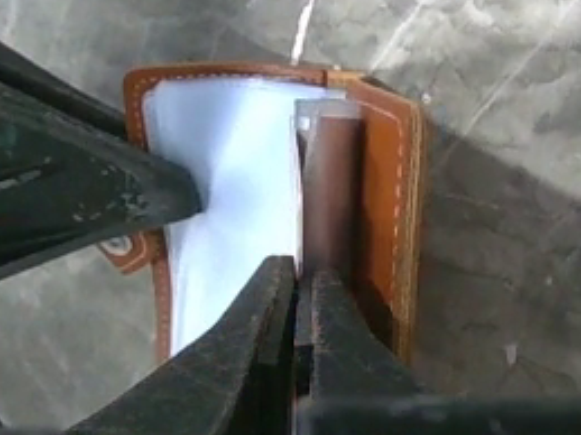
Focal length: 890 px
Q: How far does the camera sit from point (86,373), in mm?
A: Roughly 320 millimeters
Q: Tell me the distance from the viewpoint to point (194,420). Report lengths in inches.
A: Roughly 3.3 inches
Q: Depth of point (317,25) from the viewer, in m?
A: Roughly 0.218 meters
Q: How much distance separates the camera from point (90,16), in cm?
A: Roughly 29.6 centimeters
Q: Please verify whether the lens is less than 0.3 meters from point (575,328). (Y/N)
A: Y
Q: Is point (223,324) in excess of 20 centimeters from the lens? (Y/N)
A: N
